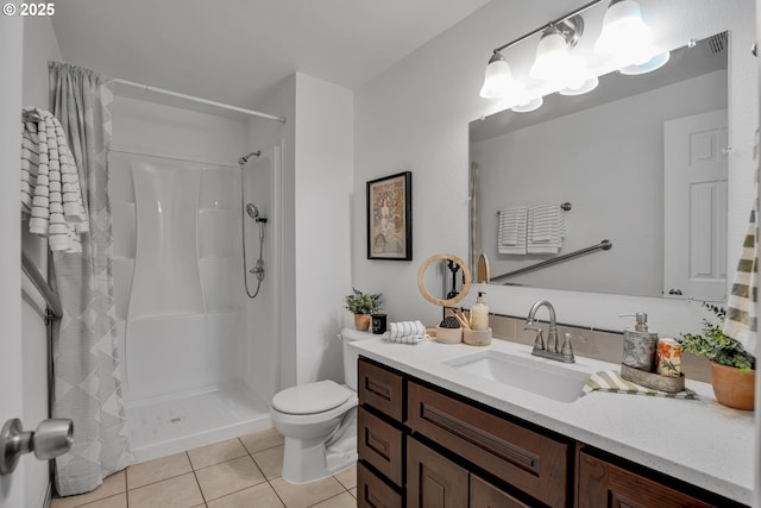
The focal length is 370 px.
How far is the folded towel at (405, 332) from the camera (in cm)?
163.2
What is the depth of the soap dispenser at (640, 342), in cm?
107.4
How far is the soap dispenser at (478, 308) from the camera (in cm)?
160.6
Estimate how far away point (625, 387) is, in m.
1.05
